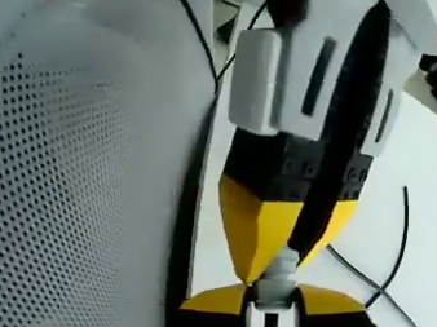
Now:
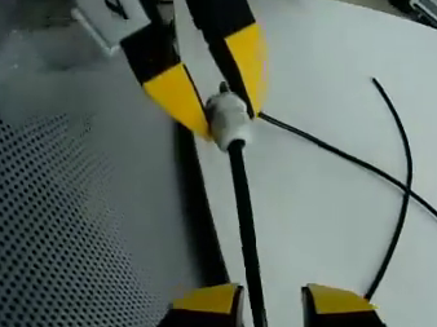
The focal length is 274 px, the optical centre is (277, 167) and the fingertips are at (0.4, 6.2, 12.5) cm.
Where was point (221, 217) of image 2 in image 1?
[206, 244]
